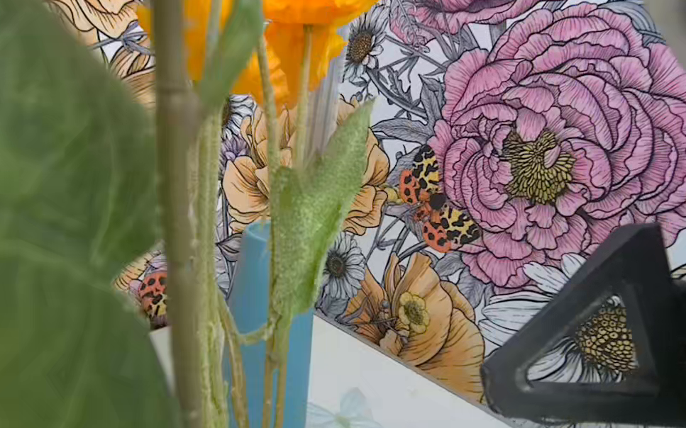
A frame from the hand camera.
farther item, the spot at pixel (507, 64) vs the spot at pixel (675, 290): spot at pixel (507, 64)
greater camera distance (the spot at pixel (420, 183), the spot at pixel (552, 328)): spot at pixel (420, 183)
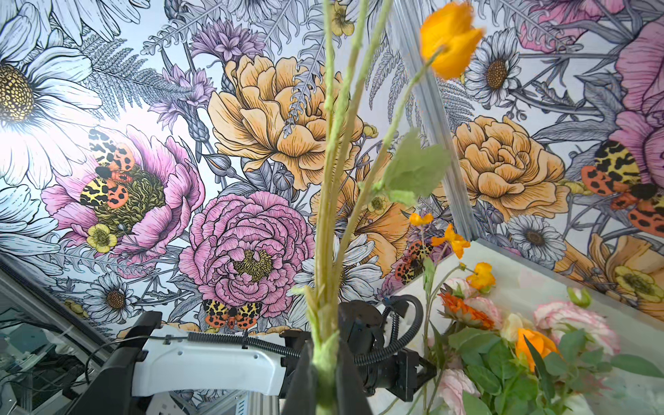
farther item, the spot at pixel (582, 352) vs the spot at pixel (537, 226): spot at pixel (537, 226)
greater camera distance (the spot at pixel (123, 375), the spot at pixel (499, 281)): spot at pixel (499, 281)
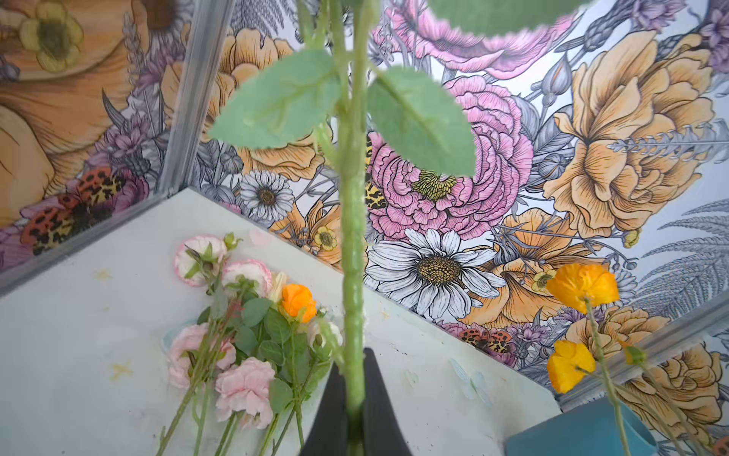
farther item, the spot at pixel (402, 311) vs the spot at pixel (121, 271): spot at pixel (402, 311)
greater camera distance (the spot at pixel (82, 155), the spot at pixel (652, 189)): spot at pixel (652, 189)
